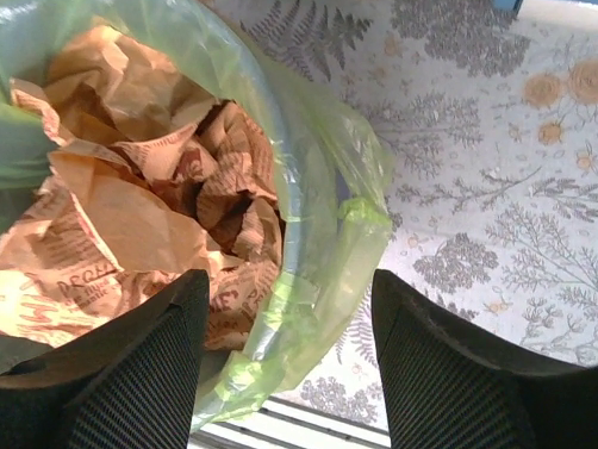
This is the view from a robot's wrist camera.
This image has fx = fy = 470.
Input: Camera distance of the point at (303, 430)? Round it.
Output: 50 cm
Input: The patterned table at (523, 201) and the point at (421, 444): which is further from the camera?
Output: the patterned table at (523, 201)
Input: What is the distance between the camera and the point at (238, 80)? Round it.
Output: 21 cm
